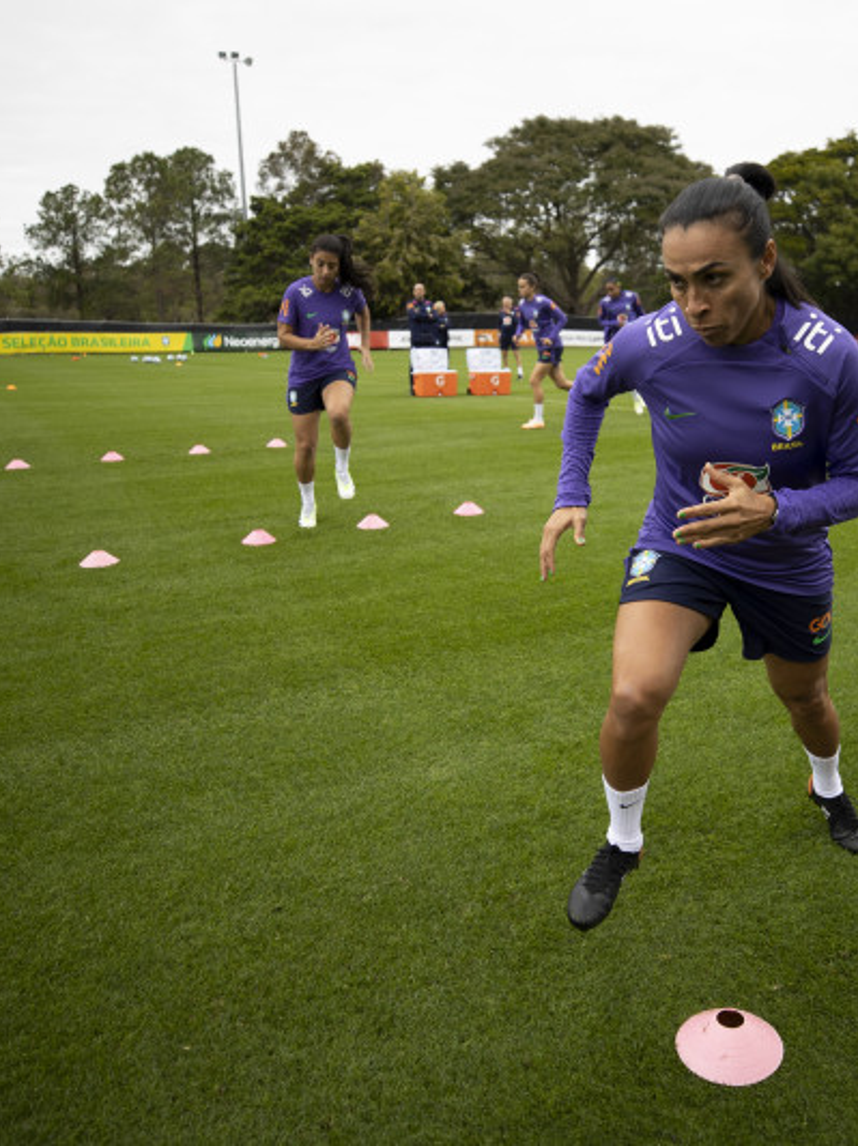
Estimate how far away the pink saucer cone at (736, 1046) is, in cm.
216.2
